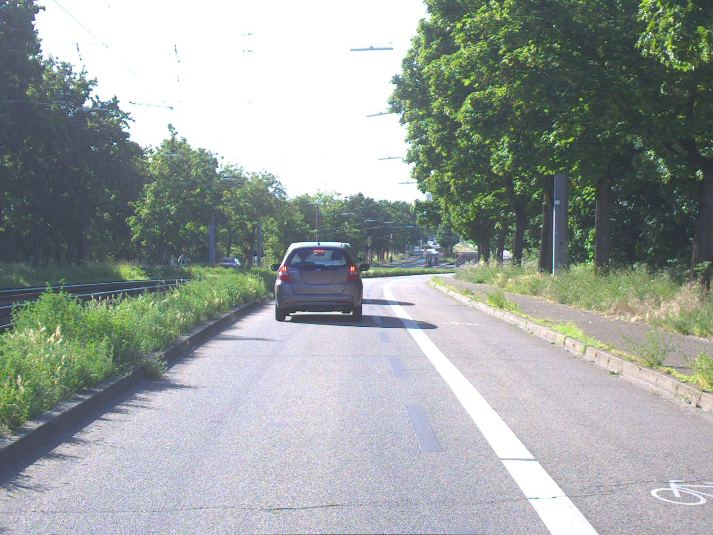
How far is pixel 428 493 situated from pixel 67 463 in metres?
2.59

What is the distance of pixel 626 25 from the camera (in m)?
26.5

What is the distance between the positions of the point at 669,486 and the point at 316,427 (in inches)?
136

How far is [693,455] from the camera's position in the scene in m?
11.2

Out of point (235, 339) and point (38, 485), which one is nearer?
point (38, 485)

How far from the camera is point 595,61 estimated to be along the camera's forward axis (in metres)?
27.1

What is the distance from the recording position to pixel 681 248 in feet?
172

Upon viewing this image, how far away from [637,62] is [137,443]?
19371 mm

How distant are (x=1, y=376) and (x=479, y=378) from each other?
21.0ft

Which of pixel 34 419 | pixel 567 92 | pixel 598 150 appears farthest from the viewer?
pixel 598 150

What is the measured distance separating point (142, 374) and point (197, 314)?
7.92 m

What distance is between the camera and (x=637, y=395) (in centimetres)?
1551

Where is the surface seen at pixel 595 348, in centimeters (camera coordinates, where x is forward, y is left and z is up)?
(2145, -336, -113)

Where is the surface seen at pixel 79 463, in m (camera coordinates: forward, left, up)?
(10.21, 1.85, -1.30)

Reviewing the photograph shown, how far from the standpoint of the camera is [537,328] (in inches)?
1102

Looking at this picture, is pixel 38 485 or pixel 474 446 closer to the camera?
pixel 38 485

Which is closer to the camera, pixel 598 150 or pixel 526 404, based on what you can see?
pixel 526 404

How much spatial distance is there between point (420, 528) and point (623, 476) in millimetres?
2361

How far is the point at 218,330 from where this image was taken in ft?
78.0

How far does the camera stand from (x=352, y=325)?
2695 centimetres

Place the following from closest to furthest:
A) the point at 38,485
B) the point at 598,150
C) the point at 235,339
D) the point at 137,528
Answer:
the point at 137,528, the point at 38,485, the point at 235,339, the point at 598,150

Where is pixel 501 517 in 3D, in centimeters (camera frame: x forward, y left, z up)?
(850, -81, -138)

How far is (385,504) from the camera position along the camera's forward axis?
28.5 ft
